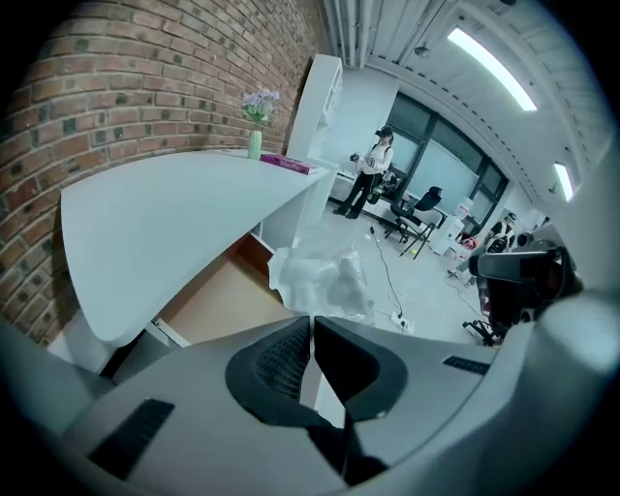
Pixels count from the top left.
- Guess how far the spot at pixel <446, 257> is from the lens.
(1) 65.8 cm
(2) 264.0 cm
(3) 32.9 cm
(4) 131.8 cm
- (2)
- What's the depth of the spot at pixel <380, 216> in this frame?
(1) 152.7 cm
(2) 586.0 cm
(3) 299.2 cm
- (3)
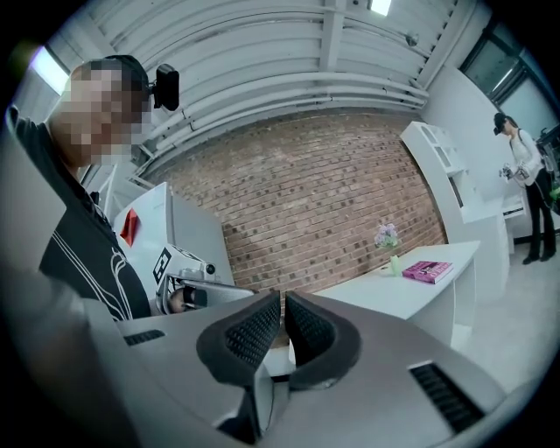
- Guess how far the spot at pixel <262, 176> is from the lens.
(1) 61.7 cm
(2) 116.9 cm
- (2)
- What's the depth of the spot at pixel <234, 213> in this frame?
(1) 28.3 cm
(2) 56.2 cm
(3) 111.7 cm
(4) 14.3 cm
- (3)
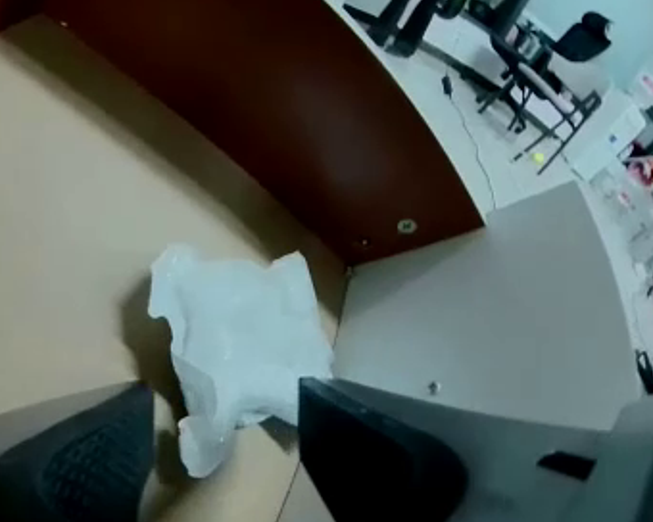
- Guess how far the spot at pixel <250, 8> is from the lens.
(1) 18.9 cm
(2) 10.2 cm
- (2)
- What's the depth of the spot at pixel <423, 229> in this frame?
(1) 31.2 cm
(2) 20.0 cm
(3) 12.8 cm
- (2)
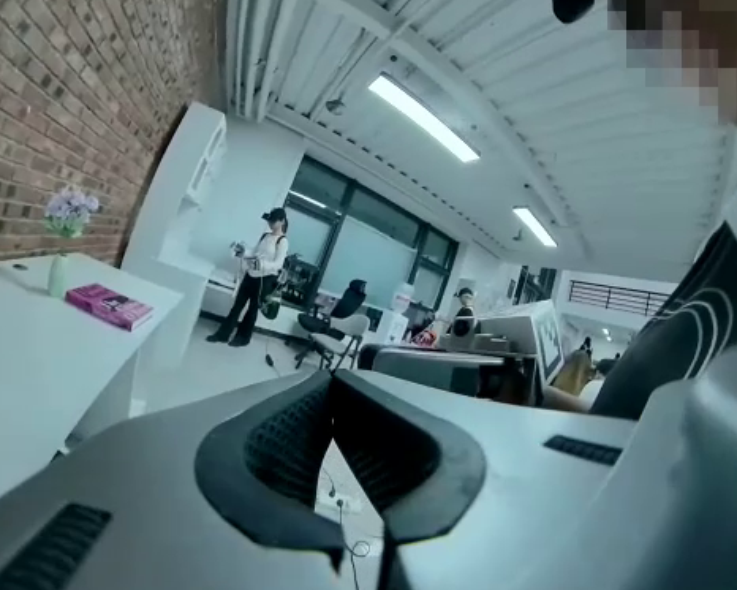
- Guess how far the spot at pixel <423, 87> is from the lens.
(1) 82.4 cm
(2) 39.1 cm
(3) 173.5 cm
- (3)
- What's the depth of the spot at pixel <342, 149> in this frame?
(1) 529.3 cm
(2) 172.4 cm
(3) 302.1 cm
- (3)
